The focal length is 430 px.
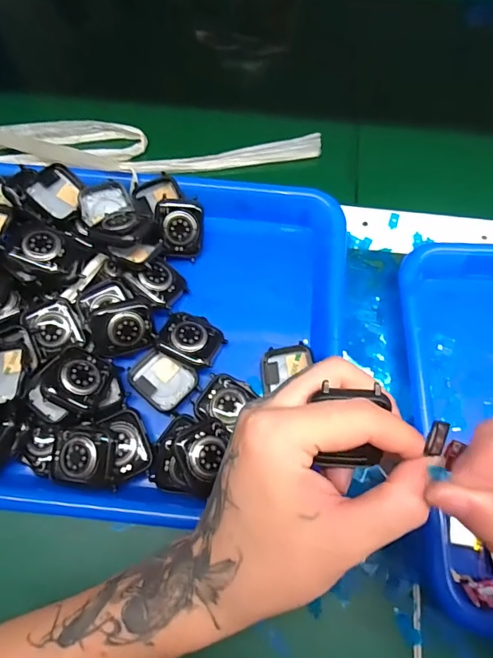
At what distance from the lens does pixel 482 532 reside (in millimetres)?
163

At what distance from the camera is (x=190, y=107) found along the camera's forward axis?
1237 mm

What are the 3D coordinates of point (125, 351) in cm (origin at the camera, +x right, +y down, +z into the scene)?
(-8.6, 1.6, 30.3)

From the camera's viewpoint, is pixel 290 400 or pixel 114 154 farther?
pixel 114 154

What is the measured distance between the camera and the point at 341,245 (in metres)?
0.319

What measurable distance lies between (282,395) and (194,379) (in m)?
0.121

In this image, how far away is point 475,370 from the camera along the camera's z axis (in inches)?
12.39

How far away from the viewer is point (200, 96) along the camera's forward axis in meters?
1.198

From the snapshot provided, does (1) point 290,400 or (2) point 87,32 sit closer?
(1) point 290,400

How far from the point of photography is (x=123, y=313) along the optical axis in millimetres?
293

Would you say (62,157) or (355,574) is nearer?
(355,574)

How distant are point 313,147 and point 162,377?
24.3 centimetres

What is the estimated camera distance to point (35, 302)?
0.312 metres

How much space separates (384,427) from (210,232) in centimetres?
21.6

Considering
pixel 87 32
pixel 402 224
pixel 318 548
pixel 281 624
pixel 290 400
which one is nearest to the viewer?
pixel 318 548

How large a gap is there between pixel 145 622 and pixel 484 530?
0.144 metres

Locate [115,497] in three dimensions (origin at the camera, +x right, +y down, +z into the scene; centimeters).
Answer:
(-8.3, 10.6, 26.9)

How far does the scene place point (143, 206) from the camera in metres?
0.335

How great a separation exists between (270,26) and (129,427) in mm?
802

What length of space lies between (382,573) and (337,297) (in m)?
0.182

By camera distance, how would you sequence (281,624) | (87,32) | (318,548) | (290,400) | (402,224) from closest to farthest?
(318,548) < (290,400) < (281,624) < (402,224) < (87,32)

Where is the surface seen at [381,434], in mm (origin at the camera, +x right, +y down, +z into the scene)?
(56, 44, 177)

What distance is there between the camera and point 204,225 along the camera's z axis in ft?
1.097
